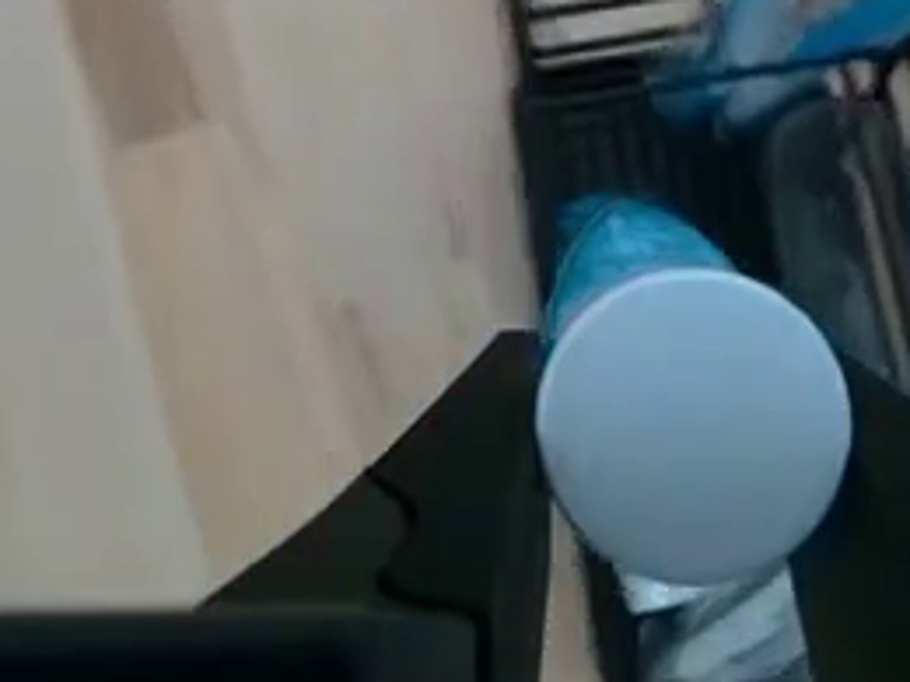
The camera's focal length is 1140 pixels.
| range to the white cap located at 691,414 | 7.9 centimeters |
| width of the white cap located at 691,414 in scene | 2.3 centimeters |
